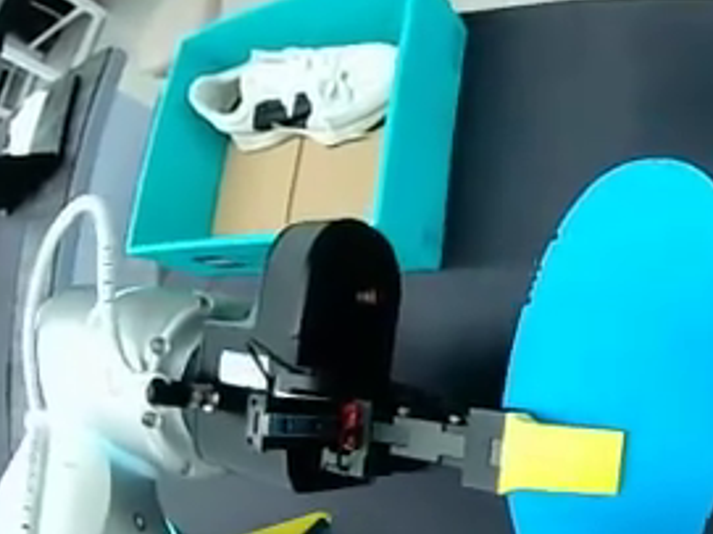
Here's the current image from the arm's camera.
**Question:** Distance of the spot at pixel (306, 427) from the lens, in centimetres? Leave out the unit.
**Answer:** 18.5

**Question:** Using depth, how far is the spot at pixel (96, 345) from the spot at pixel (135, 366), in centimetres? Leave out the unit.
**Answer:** 3.5

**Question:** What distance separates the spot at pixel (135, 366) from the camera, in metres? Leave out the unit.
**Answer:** 0.251

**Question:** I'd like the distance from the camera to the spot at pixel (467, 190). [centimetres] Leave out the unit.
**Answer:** 57.5

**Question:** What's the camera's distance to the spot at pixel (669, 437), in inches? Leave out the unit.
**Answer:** 6.0

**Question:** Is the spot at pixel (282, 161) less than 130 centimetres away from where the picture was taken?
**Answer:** yes

